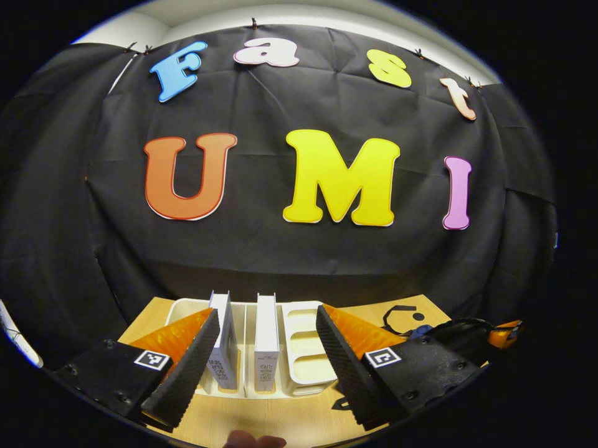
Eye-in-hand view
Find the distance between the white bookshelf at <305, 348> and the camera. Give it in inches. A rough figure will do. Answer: approximately 11 inches
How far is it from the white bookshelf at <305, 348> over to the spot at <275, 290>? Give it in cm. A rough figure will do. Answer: approximately 29 centimeters
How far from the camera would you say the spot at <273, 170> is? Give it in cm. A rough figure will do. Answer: approximately 48 centimeters
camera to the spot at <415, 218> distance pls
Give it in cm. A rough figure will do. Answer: approximately 55 centimeters
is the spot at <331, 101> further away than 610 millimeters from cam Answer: nope
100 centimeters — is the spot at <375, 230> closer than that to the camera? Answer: yep
